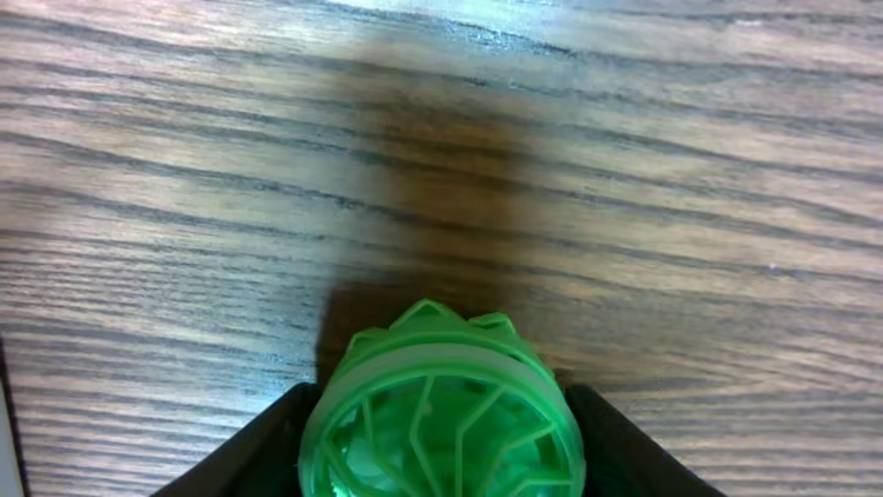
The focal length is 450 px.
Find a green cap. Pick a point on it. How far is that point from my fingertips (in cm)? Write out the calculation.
Where the fingertips would meet: at (436, 411), depth ≈ 9.5 cm
Green cap: at (443, 421), depth ≈ 7.5 cm
Forward = object depth − fingertip depth = 7.5 − 9.5 = -2.0 cm
Right of the fingertips ≈ 0.1 cm
Down from the fingertips ≈ -0.6 cm
Straight-line distance = √(forward² + right² + down²) = √((-2.0)² + 0.1² + (-0.6)²) = 2.1 cm
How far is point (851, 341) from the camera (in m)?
0.098
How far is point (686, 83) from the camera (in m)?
0.084
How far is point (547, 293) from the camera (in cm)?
9.5
